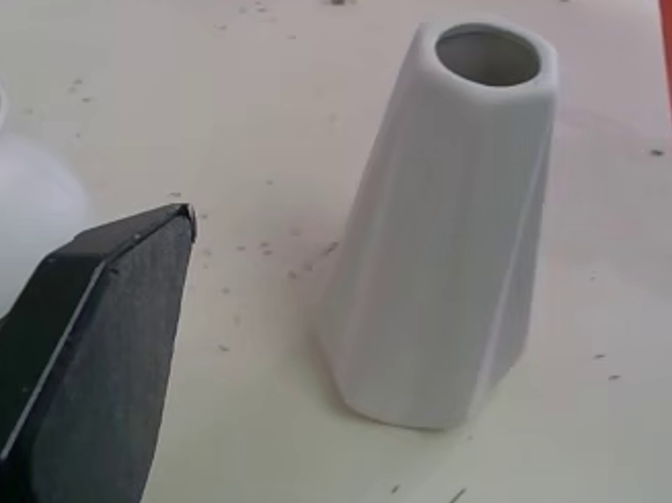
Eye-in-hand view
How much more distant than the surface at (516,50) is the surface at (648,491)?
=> 68 millimetres.
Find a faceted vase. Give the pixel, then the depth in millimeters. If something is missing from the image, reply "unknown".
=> (446,233), 230 millimetres
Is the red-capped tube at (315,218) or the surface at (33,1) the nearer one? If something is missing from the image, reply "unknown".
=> unknown
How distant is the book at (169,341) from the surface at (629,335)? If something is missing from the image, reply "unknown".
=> unknown
